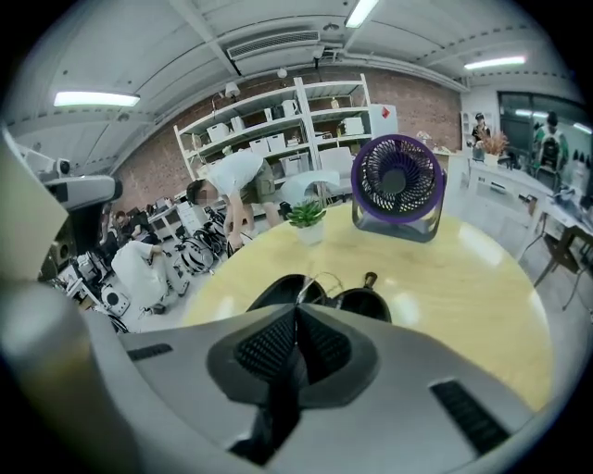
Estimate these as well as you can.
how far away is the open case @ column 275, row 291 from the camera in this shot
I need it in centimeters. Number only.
16.0
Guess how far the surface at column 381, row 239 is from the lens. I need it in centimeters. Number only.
24.3
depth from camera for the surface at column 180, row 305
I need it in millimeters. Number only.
1083
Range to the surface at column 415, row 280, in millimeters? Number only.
153
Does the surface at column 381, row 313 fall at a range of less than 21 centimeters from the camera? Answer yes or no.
yes
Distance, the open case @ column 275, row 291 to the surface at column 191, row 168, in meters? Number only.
2.631
